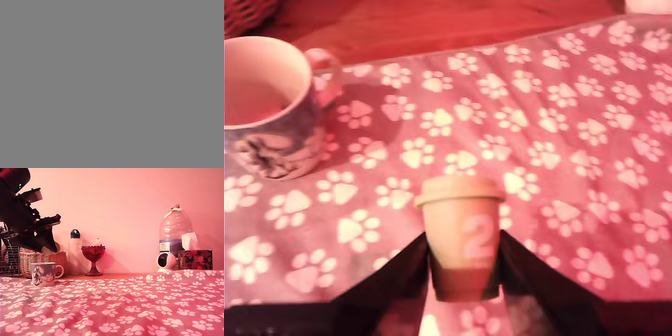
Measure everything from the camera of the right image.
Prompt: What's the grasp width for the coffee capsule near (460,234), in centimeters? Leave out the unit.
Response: 3

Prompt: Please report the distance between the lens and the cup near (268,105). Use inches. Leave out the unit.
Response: 11

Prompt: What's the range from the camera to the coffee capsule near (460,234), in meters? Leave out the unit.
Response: 0.11

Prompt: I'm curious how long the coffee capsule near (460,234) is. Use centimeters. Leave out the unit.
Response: 4

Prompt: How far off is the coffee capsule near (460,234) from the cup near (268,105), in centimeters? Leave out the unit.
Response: 25

